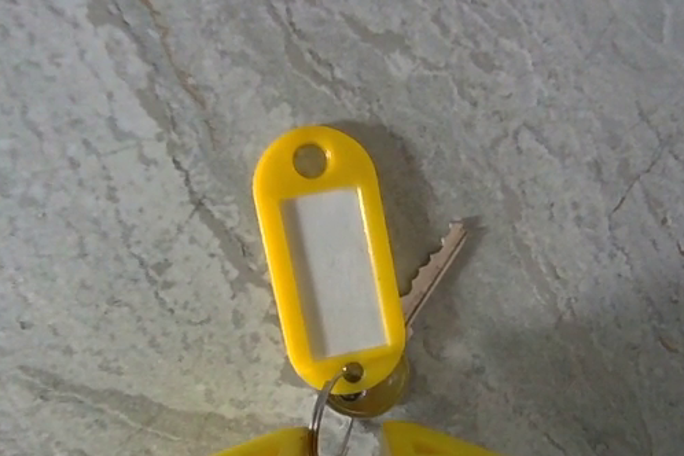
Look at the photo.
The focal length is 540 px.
If this photo were mirrored left-to-right, would the yellow tag @ (328, 261) appear on the right or left of the key @ (438, 264)?
right
In a mirror-image copy of this photo, is the key @ (438, 264) to the left or right of the yellow tag @ (328, 261)?
left
